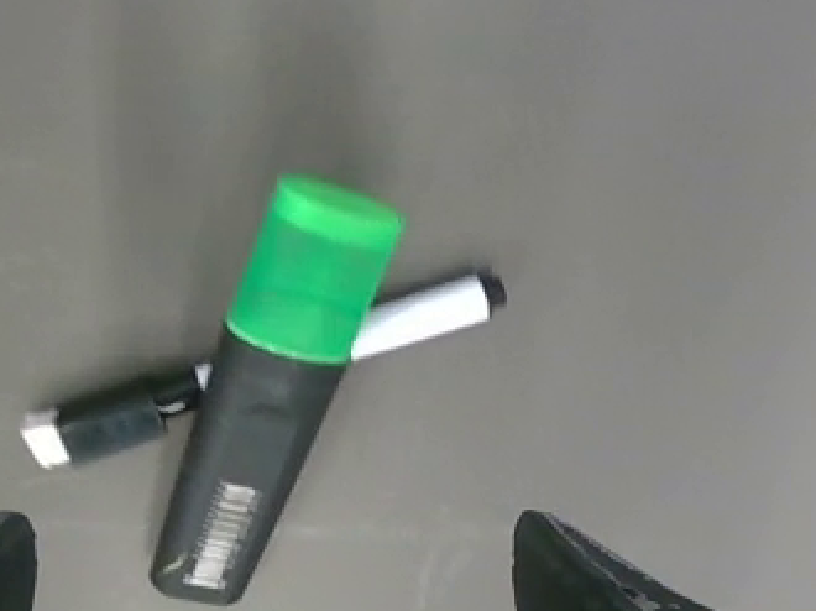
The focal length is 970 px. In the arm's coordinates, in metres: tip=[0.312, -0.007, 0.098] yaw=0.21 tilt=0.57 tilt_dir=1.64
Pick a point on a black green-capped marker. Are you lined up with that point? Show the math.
Black green-capped marker: at (255, 429)
Spot straight below the gripper: (252, 416)
Offset right in the image ≈ 0.000 m
Offset up in the image ≈ -0.003 m
Image right, in the arm's axes = (cos(yaw), sin(yaw)) = (cos(0.21), sin(0.21)) = (0.978, 0.208)
Image up, in the arm's axes = (-sin(yaw), cos(yaw)) = (-0.208, 0.978)
Move = offset right × image right + offset up × image up = 0.000 × (0.978, 0.208) + (-0.003) × (-0.208, 0.978) = (0.001, -0.003) m
Target = tip + move = (0.312, -0.007) + (0.001, -0.003) = (0.313, -0.010) m
Distance to move = √(0.001² + (-0.003)²) = 0.003 m
Lined up (within 0.02 m)? 0.003 < 0.02, so yes
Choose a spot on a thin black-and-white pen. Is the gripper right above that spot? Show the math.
Thin black-and-white pen: at (424, 315)
Spot straight below the gripper: (252, 416)
Offset right in the image ≈ 0.038 m
Offset up in the image ≈ 0.017 m
Image right, in the arm's axes = (cos(yaw), sin(yaw)) = (cos(0.21), sin(0.21)) = (0.978, 0.208)
Image up, in the arm's axes = (-sin(yaw), cos(yaw)) = (-0.208, 0.978)
Move = offset right × image right + offset up × image up = 0.038 × (0.978, 0.208) + 0.017 × (-0.208, 0.978) = (0.034, 0.025) m
Target = tip + move = (0.312, -0.007) + (0.034, 0.025) = (0.346, 0.018) m
Distance to move = √(0.034² + 0.025²) = 0.042 m
Lined up (within 0.02 m)? 0.042 ≥ 0.02, so no
